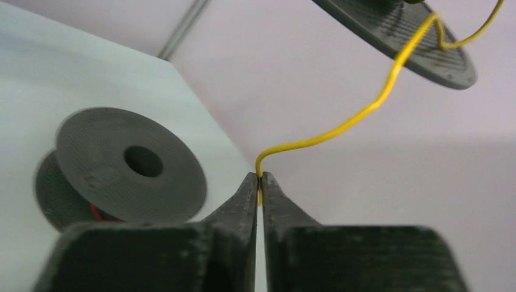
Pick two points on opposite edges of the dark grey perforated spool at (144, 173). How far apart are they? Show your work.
True size ≈ 18.9 cm
Edges: (59, 131), (203, 203)
Size in pixels = √((203 - 59)² + (203 - 131)²) = 161 px
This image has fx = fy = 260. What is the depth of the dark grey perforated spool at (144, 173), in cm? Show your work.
Distance from the camera = focal length × true size / size in pixels = 260 × 18.9 / 161 = 30.5 cm
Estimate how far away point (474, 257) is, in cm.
52.4
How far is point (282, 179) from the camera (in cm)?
70.2
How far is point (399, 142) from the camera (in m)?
0.58
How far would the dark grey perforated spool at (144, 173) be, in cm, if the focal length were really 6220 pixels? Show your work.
Distance from the camera = focal length × true size / size in pixels = 6220 × 18.9 / 161 = 730.2 cm
